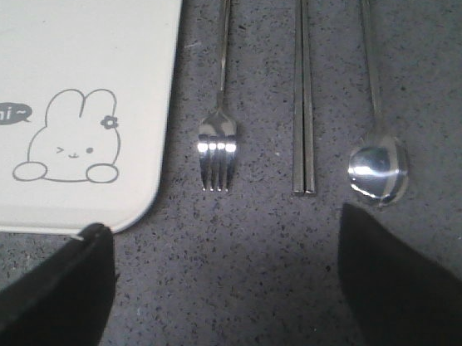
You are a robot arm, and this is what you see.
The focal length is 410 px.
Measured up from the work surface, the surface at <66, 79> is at 0.000 meters.
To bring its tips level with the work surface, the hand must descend 0.125 meters.
